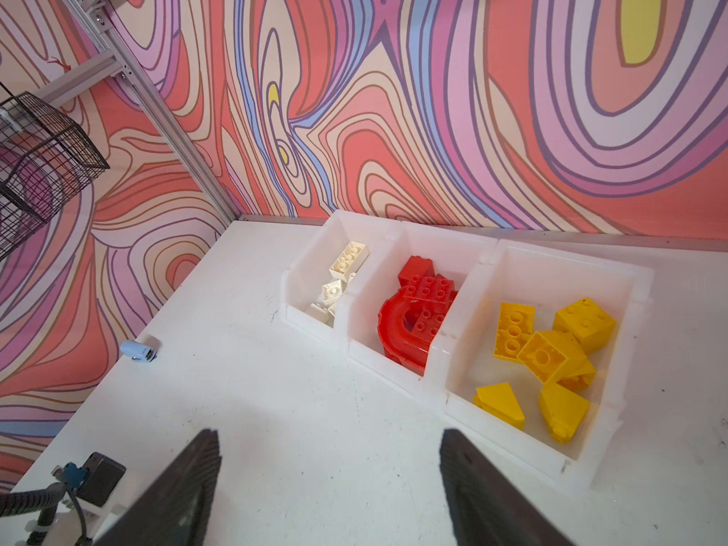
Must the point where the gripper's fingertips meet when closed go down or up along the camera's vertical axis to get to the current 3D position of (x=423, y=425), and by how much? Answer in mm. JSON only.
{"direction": "down", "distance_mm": 102}

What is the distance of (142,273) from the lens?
632 mm

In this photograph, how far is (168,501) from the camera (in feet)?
0.20

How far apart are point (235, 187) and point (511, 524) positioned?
799mm

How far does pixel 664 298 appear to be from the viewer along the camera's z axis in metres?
0.35

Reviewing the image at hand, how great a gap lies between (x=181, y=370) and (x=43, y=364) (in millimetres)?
287

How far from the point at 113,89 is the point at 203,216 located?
293mm

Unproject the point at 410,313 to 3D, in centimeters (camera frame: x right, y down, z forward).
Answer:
(5.3, 4.6, 38.2)

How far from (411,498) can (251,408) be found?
23.0cm

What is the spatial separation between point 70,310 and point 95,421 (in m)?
0.21

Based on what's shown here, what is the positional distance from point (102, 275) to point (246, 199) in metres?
0.35

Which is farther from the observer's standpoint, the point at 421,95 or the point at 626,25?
the point at 421,95

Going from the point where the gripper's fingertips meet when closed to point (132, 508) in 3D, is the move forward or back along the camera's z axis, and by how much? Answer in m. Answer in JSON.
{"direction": "back", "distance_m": 0.034}

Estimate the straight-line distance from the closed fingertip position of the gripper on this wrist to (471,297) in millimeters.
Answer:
260

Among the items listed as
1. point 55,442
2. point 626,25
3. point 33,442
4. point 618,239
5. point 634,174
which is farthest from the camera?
point 33,442

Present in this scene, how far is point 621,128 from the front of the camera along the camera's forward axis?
0.36 metres

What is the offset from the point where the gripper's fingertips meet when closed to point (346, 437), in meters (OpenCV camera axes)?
(-0.011, 0.125, 0.256)

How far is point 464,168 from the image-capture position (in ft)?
1.51

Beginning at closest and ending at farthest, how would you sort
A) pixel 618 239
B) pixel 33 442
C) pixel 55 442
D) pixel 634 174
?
pixel 634 174, pixel 618 239, pixel 55 442, pixel 33 442

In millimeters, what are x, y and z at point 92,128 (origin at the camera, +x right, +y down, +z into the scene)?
(-523, -260, 527)

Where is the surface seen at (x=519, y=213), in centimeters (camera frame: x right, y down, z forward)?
(22.1, -8.0, 47.3)

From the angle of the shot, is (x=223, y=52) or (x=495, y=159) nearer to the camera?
(x=495, y=159)

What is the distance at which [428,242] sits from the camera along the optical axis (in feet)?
1.36

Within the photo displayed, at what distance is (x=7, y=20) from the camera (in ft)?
1.38

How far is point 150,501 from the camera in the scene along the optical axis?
2.38 inches

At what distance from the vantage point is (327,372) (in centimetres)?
41.1
